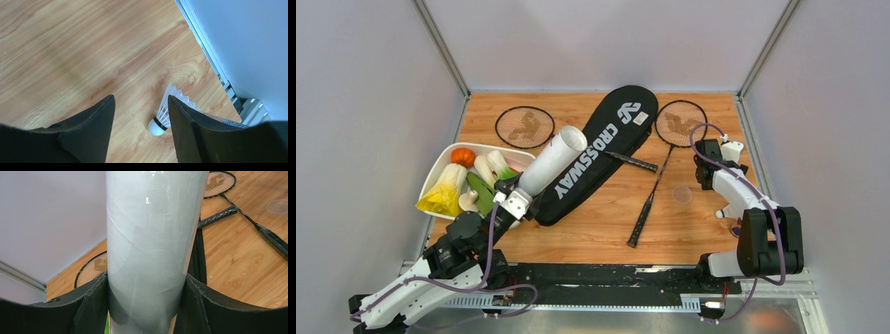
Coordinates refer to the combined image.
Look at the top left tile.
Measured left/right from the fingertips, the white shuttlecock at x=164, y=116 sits 4 centimetres to the right.
